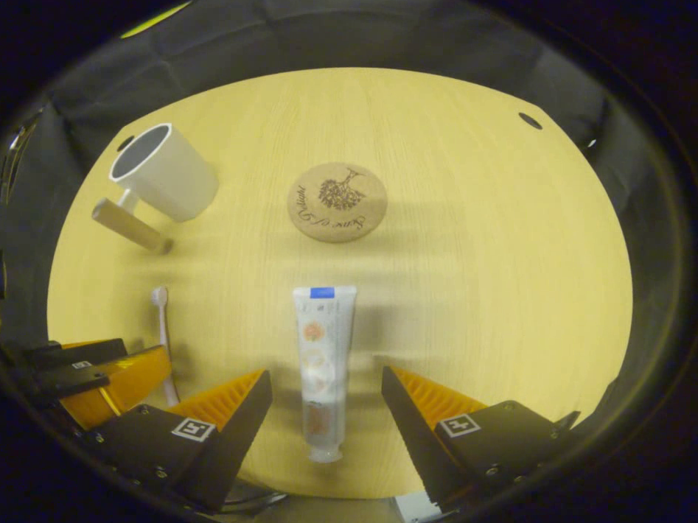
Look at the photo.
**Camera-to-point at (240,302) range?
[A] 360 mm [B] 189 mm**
B

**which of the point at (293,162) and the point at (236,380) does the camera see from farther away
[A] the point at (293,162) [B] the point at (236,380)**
A

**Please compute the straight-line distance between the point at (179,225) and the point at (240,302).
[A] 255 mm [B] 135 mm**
B

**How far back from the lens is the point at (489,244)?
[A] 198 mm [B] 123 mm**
A

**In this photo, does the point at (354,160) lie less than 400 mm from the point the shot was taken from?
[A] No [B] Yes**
B

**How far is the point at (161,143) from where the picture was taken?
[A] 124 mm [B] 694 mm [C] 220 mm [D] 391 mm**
A

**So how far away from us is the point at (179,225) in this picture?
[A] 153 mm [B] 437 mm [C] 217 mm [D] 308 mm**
C

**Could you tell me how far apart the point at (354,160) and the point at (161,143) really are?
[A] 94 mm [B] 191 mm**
B

